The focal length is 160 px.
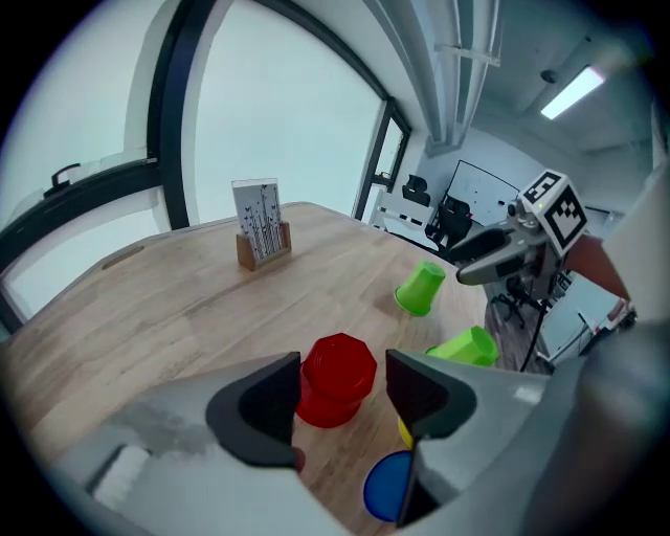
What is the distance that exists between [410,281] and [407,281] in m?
0.011

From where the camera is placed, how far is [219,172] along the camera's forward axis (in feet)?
1.756

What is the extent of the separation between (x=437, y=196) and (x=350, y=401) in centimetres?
357.2

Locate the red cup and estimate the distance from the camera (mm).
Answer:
(335, 379), 80 mm

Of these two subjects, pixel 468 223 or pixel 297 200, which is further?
pixel 468 223

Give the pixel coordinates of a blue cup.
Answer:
(389, 487)

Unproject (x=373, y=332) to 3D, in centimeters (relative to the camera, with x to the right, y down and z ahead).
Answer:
(4.7, 8.3, 20.7)

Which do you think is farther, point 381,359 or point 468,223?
point 468,223

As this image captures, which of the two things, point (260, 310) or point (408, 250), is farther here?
point (408, 250)

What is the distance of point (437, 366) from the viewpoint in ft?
0.182

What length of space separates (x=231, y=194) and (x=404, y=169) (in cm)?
236.2

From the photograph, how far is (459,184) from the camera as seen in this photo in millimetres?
2172

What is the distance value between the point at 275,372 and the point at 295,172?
108.9 cm

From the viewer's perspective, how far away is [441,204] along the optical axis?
5.427ft

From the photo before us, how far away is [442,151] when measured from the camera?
88.14 inches

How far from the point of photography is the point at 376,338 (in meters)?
0.200

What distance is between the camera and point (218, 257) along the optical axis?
0.849ft

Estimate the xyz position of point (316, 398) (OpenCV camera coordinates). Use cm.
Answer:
(-1.4, 7.8, 8.2)

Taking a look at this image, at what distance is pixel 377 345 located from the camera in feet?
0.627
